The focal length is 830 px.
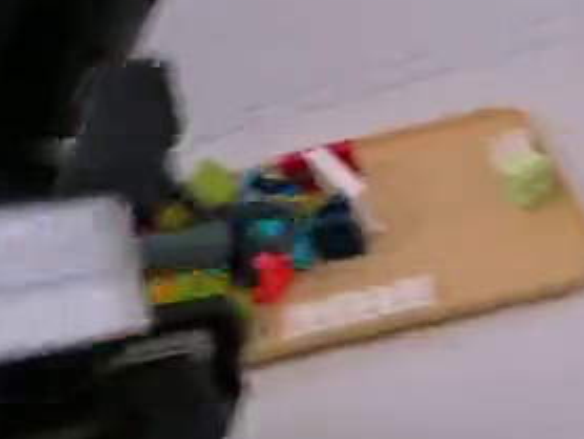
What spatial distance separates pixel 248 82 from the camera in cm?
84.0

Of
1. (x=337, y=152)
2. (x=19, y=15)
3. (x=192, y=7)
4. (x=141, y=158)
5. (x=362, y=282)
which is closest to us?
(x=141, y=158)

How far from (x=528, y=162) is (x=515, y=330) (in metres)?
0.143

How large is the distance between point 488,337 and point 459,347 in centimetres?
1.8

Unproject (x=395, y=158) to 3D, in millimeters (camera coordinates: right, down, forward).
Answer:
(90, -52, 702)

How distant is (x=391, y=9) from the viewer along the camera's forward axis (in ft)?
2.651

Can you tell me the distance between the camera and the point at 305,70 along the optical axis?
0.837m

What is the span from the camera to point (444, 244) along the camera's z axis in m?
0.570

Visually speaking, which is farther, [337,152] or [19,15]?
[337,152]

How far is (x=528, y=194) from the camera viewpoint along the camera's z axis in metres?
0.569

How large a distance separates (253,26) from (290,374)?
1.377 ft

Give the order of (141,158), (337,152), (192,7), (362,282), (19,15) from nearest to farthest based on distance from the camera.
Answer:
(141,158)
(19,15)
(362,282)
(337,152)
(192,7)

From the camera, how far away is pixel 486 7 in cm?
80.9

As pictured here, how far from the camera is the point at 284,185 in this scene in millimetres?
667

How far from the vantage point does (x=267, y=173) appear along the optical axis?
0.707 metres

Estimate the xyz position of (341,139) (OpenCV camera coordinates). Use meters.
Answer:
(0.048, -0.075, 0.775)

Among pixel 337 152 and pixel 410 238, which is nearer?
pixel 410 238

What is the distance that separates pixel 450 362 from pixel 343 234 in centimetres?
14.0

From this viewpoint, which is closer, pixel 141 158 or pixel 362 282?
pixel 141 158

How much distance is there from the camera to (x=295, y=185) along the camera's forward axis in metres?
0.667

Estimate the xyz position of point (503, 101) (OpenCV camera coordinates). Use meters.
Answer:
(0.195, -0.109, 0.746)

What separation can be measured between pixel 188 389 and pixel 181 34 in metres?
0.666

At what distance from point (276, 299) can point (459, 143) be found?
9.04 inches
